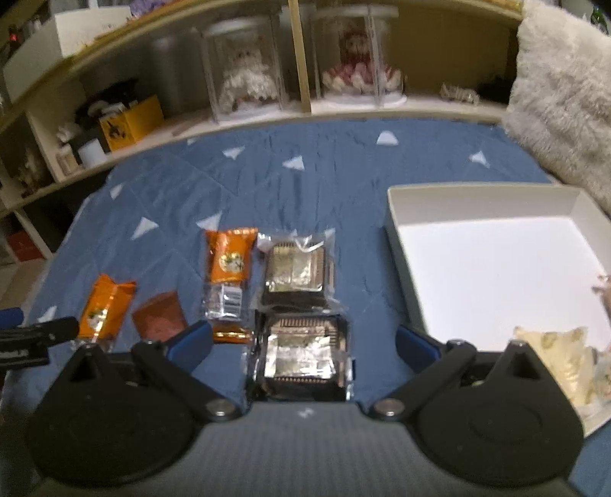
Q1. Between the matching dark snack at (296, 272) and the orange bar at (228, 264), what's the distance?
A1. The distance is about 65 millimetres.

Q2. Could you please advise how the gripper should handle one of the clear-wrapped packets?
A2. Grip it gently by its sides

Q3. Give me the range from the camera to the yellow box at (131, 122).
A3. Approximately 540 millimetres.

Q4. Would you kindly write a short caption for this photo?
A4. A robot gripper faces several wrapped packets laid out on a patterned cloth.

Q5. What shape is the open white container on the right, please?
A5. Rectangular

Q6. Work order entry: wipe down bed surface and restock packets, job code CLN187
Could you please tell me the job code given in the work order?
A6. CLN187

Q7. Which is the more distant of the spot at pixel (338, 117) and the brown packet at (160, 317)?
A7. The spot at pixel (338, 117) is further.

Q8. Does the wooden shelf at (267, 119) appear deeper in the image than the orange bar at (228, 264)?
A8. Yes

